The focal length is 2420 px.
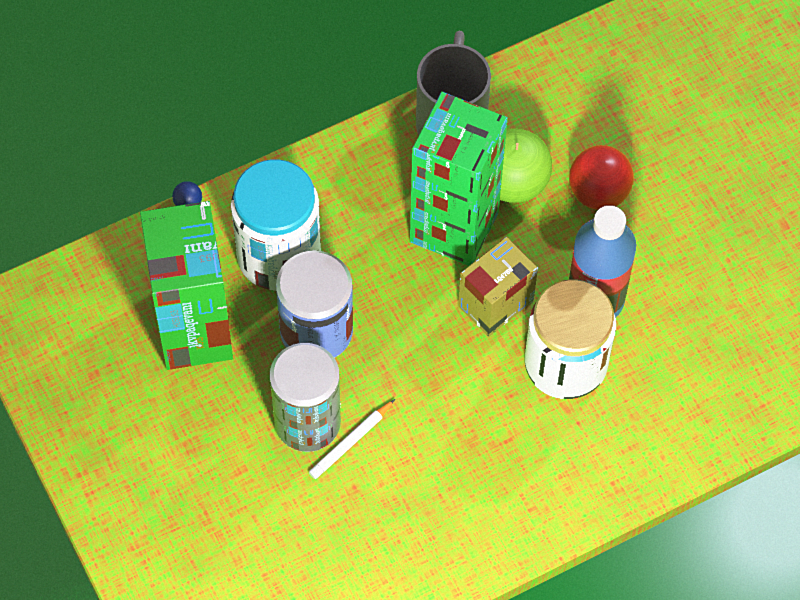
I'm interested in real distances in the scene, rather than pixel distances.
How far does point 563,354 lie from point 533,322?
4.6 centimetres

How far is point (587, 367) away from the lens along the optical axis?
2350 millimetres

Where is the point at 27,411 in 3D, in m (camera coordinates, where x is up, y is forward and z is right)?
(-0.111, 2.408, -0.371)

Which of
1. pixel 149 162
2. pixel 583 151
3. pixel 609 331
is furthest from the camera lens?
pixel 149 162

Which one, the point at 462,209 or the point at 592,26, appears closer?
the point at 462,209

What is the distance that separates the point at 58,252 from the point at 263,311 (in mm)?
222

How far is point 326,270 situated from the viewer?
2.36m

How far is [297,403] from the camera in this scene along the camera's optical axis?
228.5cm

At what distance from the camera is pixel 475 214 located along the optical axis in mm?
2378

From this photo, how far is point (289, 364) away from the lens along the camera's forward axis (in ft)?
7.54

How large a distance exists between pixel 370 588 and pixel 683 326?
423 millimetres

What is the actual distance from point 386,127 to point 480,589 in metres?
0.52

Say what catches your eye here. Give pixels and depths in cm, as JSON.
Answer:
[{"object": "can", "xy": [315, 301], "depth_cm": 234.2}]

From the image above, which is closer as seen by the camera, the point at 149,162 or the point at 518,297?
the point at 518,297

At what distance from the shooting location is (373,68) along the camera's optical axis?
3657 millimetres

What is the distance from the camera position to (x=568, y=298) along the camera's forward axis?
2.34 metres

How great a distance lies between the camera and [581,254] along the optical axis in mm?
2352

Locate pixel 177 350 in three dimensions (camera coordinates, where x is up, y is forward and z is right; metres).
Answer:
(-0.050, 2.392, -0.220)
